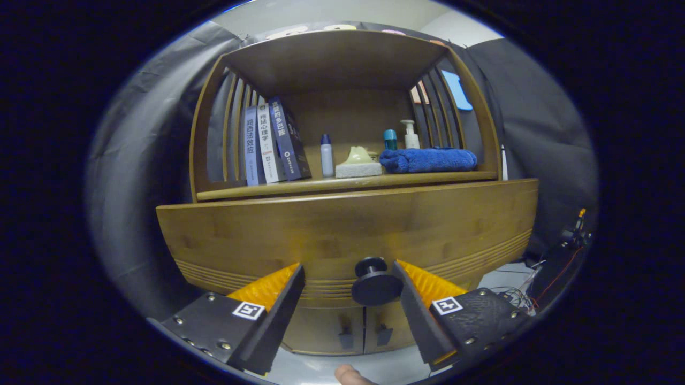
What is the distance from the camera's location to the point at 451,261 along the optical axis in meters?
0.164

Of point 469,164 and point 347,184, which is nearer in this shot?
point 347,184

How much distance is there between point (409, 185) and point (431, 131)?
1.170 feet

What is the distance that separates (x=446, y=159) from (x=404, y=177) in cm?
12.7

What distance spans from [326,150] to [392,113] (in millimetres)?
312

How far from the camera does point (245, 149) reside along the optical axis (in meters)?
0.377

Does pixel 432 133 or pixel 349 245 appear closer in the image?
pixel 349 245

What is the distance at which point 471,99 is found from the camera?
23.2 centimetres

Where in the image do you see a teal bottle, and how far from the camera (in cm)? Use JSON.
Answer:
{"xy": [391, 139], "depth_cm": 46.7}

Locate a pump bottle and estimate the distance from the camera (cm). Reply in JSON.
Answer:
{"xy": [411, 135], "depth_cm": 47.5}

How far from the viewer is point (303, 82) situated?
431 millimetres

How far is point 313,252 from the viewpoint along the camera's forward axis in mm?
154

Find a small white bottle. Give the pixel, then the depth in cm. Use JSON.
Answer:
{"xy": [327, 156], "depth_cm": 46.5}

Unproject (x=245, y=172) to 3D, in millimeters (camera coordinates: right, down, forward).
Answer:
(-259, -78, 391)

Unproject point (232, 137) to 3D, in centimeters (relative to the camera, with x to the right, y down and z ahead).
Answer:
(-27.3, -17.2, 32.8)

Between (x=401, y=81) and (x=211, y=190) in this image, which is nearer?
(x=211, y=190)

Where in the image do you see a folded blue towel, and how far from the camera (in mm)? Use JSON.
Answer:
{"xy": [428, 160], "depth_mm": 277}

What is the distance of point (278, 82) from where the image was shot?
0.400 metres

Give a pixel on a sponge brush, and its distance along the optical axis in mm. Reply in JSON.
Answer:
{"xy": [358, 168], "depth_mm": 250}

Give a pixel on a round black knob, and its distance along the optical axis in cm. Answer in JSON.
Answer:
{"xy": [375, 283], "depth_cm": 11.8}

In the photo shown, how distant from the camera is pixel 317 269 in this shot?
15.8 cm

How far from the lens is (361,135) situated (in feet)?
1.826

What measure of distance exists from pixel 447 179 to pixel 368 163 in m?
0.124
